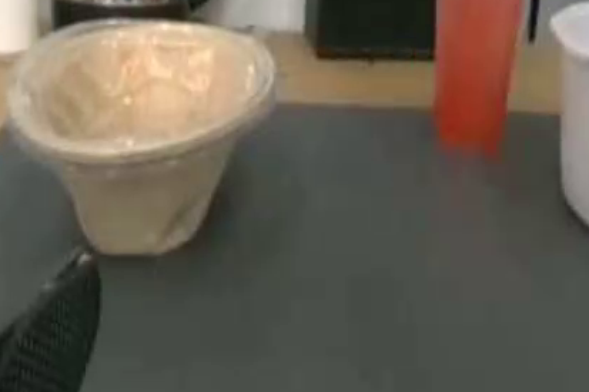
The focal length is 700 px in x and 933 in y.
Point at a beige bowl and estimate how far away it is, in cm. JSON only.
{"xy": [137, 109], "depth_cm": 48.2}
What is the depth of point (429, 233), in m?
0.432
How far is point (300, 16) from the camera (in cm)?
87.6
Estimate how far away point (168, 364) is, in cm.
31.0
